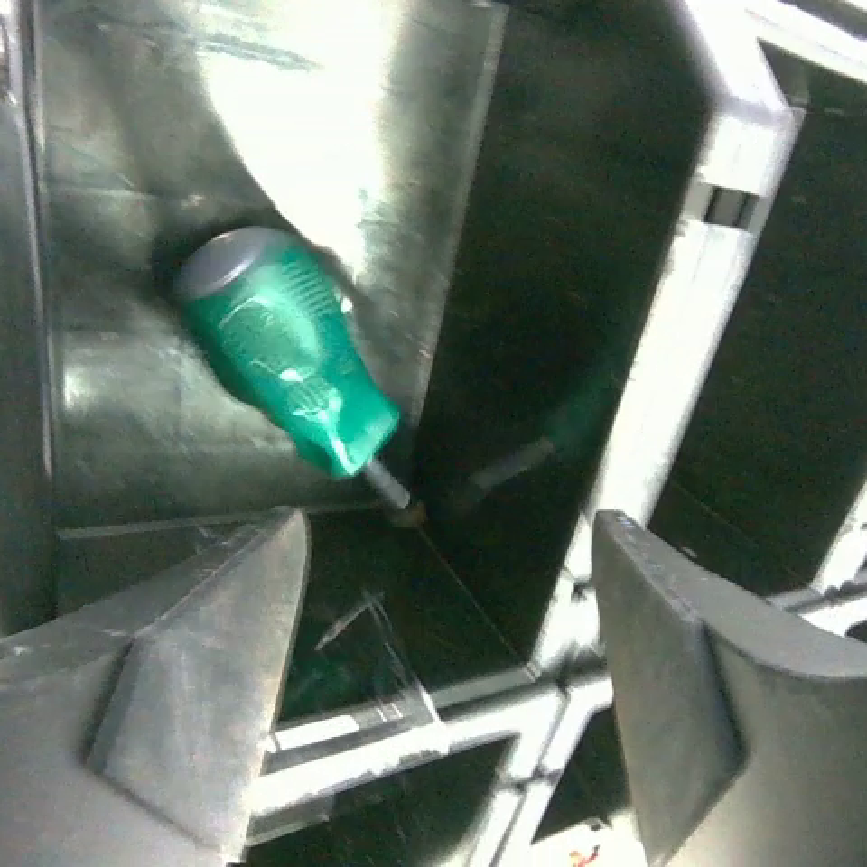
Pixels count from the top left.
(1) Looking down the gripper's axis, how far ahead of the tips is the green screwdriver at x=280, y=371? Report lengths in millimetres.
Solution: 33 mm
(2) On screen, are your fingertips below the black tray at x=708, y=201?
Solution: yes
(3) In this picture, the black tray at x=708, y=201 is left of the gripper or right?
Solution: right
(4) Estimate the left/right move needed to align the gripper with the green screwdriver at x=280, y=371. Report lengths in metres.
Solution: left: 0.038 m
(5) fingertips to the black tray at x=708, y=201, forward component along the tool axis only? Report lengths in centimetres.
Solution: 3.3 cm
